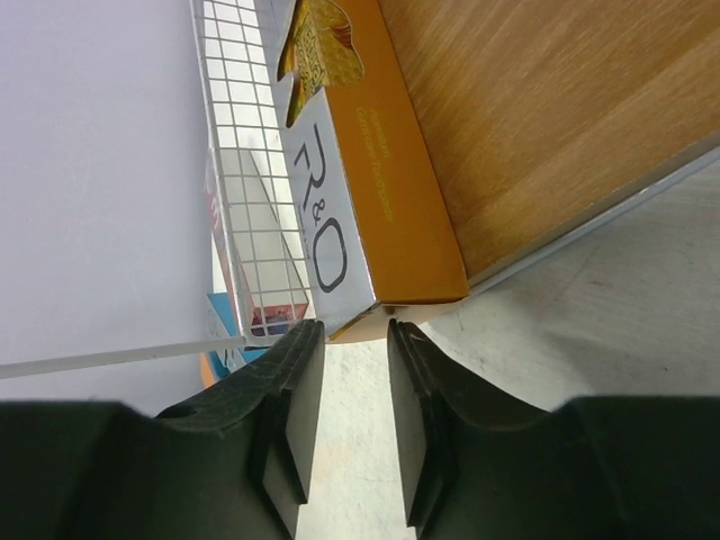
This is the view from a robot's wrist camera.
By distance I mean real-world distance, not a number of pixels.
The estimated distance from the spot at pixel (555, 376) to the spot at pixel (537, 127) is 7.8 cm.
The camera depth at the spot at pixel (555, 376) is 14.3 cm.
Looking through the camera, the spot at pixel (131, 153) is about 60.3 cm away.
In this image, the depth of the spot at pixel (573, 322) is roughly 13.6 cm.
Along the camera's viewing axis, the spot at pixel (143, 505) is 3.3 cm out.
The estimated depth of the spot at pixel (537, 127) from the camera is 12.6 cm.
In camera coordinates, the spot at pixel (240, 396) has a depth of 8.2 cm.
